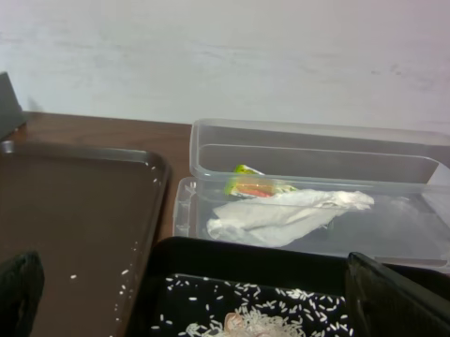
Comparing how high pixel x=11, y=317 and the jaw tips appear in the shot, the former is lower.
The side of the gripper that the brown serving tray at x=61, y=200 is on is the left.
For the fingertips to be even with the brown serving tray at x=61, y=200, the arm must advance 0.257 m.
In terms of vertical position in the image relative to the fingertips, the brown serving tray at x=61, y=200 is further up.
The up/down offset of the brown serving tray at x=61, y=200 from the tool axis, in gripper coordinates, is 0.126 m down.
